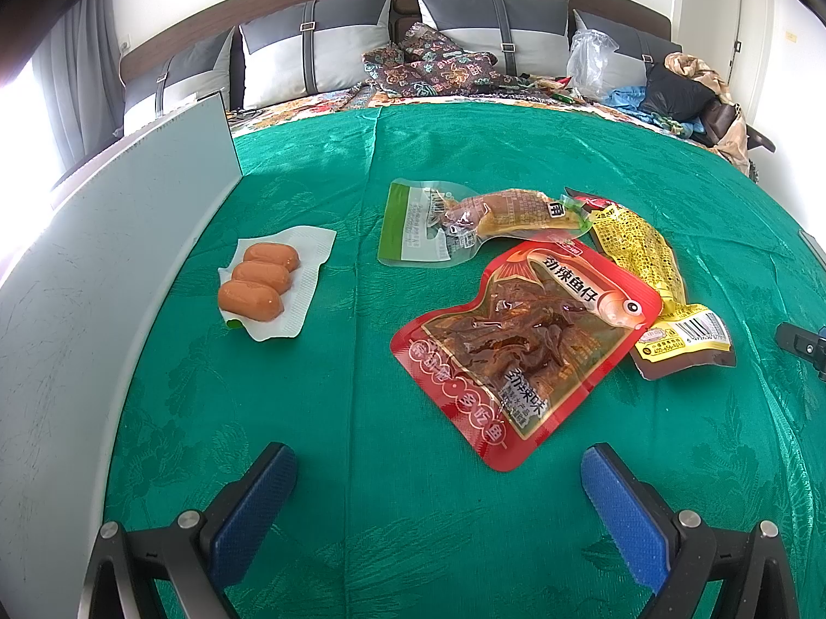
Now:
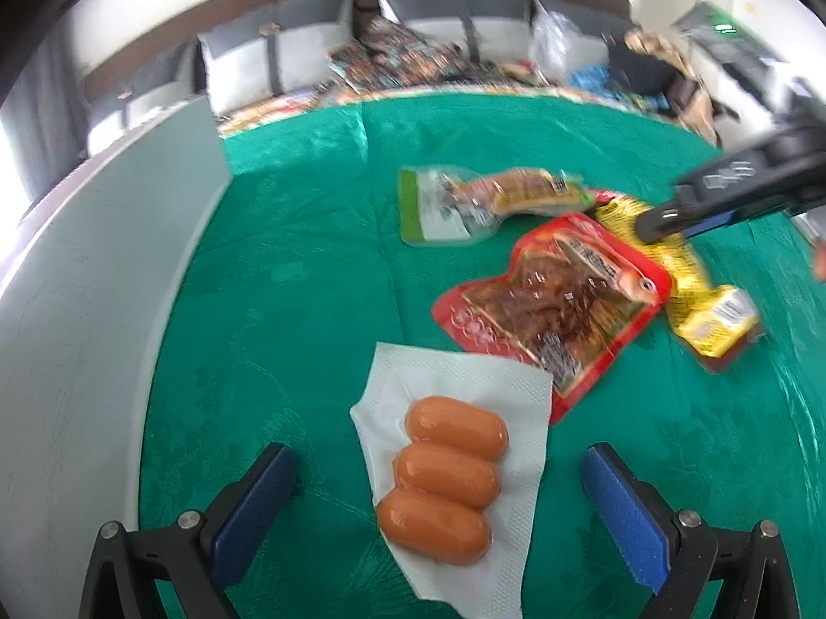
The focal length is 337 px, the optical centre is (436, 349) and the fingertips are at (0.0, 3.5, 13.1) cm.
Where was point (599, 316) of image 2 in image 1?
[573, 345]
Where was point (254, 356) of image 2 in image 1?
[217, 364]
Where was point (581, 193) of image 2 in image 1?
[579, 218]
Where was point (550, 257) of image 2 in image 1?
[521, 280]
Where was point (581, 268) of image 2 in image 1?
[555, 292]
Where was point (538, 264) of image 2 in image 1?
[506, 289]
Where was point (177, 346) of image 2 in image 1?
[158, 345]
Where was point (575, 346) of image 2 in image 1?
[542, 381]
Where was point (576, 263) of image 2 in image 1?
[551, 286]
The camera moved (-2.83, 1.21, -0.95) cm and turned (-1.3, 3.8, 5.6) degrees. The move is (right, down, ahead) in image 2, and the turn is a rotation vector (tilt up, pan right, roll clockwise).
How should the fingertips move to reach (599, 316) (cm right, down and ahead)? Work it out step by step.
In image 1: (573, 345)
Lens distortion: too large to triangulate
Depth ≈ 14.4 cm
Right of the camera ≈ 7.6 cm
Down from the camera ≈ -1.6 cm
Offset = (right, down, depth) - fingertips = (7.6, -1.6, 14.4) - (0.0, 3.5, 13.1) = (7.6, -5.1, 1.3) cm
Would closing now pinch that exact spot? no
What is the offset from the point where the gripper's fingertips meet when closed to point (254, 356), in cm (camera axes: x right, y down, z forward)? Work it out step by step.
In image 1: (217, 364)
Lens distortion: too large to triangulate
Depth ≈ 14.1 cm
Right of the camera ≈ -8.5 cm
Down from the camera ≈ 0.3 cm
Offset = (right, down, depth) - fingertips = (-8.5, 0.3, 14.1) - (0.0, 3.5, 13.1) = (-8.5, -3.2, 1.0) cm
Would closing now pinch that exact spot? no
